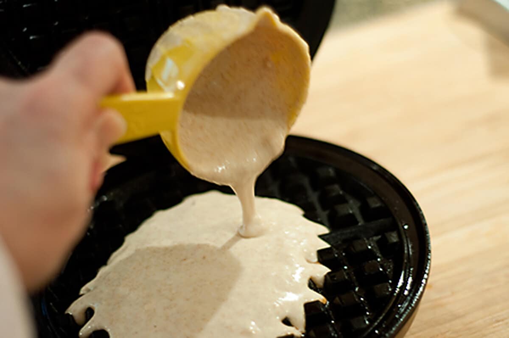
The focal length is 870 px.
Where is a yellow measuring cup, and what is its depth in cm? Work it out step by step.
Location: (188, 66)
Edges: (121, 113), (280, 22)
Apparent size = √((280 − 121)² + (113 − 22)²) = 183 px
Real size ≈ 9.5 cm
Distance = focal length × real size ÷ apparent size = 870 × 9.5 ÷ 183 = 45.2 cm
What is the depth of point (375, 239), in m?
0.537
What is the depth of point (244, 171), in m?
0.510
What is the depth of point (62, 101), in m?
0.352
